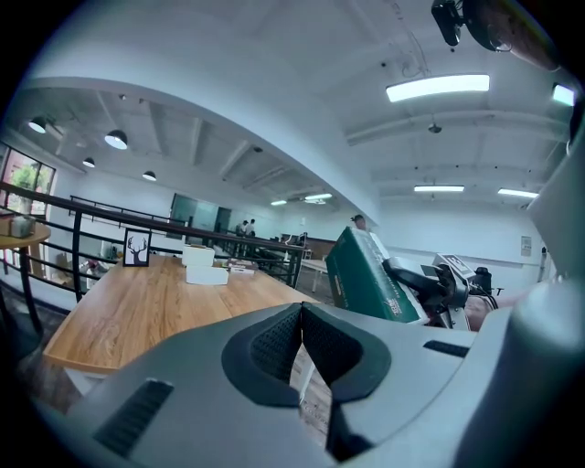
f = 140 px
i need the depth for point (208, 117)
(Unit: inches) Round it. Estimated at 42 inches.
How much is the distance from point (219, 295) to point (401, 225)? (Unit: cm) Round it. 521 centimeters or so.
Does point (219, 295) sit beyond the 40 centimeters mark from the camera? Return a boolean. true
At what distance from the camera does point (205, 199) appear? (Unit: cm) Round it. Maybe 548 centimeters.
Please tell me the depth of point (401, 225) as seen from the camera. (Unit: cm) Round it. About 404 centimeters.
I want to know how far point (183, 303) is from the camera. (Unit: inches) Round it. The camera is 16 inches from point (183, 303).
